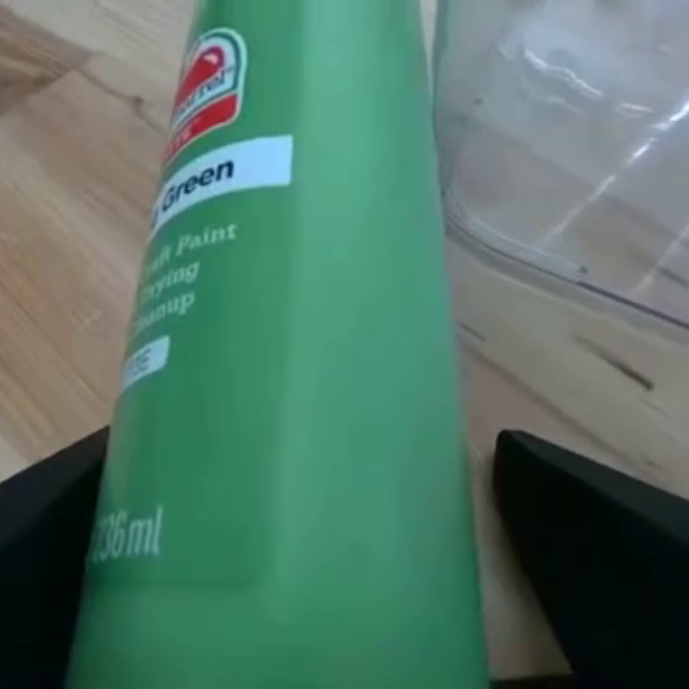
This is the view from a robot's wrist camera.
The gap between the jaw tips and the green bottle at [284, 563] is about 1.8 inches.
